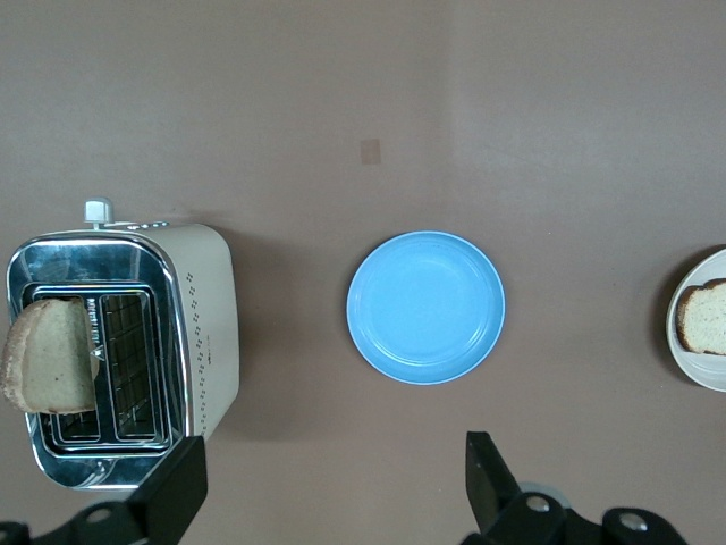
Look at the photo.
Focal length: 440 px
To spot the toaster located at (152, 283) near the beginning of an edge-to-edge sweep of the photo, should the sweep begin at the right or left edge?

left

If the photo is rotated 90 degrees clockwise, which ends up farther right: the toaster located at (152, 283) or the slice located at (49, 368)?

the toaster

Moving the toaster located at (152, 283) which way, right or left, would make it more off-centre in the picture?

left

